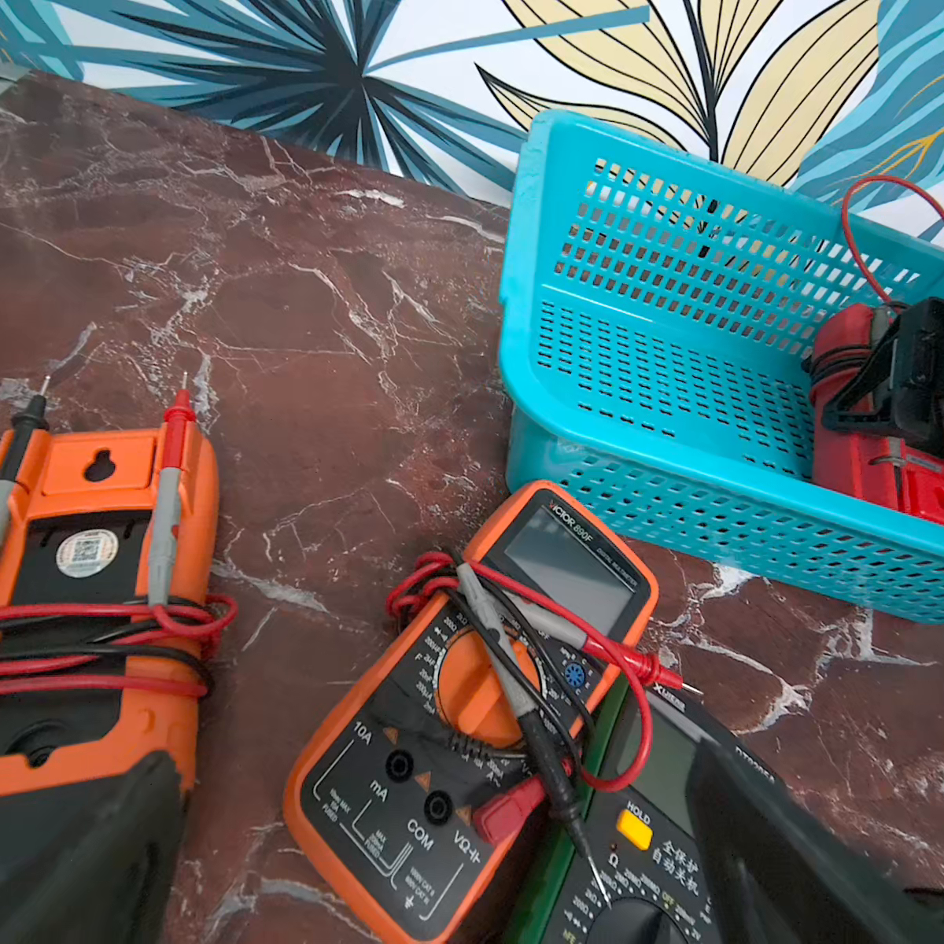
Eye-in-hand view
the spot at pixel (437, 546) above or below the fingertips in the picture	Above.
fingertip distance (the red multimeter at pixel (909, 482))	31.4 cm.
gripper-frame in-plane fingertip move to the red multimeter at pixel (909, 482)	Right by 25.0 cm; down by 4.4 cm.
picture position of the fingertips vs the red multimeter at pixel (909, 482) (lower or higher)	Lower.
